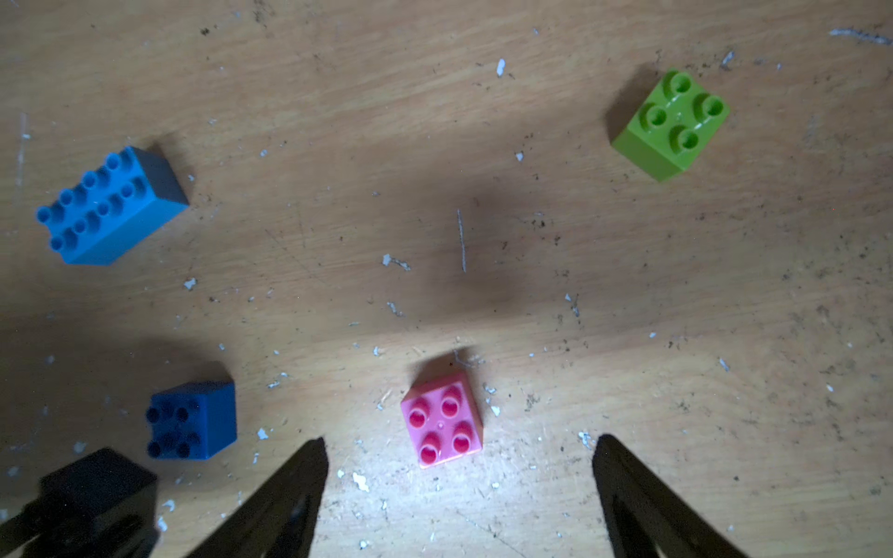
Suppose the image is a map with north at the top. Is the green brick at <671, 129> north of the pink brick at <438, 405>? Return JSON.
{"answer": "yes"}

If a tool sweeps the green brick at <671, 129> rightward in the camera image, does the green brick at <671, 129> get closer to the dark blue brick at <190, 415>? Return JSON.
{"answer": "no"}

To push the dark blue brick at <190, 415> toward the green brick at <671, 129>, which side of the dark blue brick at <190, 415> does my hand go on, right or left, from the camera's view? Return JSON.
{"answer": "left"}

